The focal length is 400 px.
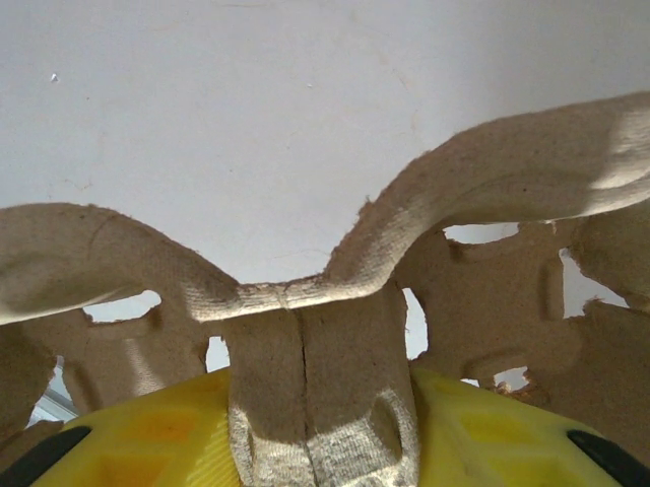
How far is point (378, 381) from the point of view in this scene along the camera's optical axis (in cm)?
6.8

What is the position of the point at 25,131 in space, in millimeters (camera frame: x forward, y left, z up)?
(271, 204, 77)

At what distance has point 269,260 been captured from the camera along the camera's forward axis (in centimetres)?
25.0

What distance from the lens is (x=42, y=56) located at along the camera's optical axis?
0.855 feet

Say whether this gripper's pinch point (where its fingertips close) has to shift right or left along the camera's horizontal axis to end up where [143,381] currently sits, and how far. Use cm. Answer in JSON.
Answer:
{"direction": "left", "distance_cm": 4.4}

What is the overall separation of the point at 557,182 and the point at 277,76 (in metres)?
0.201

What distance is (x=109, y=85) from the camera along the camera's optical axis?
254 millimetres

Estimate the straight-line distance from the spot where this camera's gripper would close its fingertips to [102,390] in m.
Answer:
0.055

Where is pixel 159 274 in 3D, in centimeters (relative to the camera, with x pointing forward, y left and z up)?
(6.0, 2.5, -0.5)

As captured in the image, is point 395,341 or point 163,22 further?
point 163,22

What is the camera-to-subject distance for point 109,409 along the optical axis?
0.229 feet

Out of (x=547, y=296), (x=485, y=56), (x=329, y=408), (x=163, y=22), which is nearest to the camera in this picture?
(x=329, y=408)

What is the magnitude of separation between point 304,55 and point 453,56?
83 mm

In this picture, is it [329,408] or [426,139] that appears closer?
[329,408]

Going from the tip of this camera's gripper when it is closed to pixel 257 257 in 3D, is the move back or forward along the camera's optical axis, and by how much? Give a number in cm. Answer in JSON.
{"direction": "forward", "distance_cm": 15.7}

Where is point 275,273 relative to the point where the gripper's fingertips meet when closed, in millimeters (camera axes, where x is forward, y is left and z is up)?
(157, 31, 15)

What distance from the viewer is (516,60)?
0.207m

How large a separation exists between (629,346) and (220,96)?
23.0cm

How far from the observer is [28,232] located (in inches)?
2.39

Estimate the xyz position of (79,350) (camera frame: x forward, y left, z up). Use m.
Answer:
(0.094, 0.058, -0.025)

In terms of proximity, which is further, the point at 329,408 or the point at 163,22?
the point at 163,22

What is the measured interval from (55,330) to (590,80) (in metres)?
0.250

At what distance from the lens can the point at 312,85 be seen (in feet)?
0.752

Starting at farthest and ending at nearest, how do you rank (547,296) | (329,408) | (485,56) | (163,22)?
(163,22) → (485,56) → (547,296) → (329,408)

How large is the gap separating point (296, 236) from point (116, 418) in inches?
7.16

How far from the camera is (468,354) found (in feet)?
0.304

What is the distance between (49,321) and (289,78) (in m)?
0.186
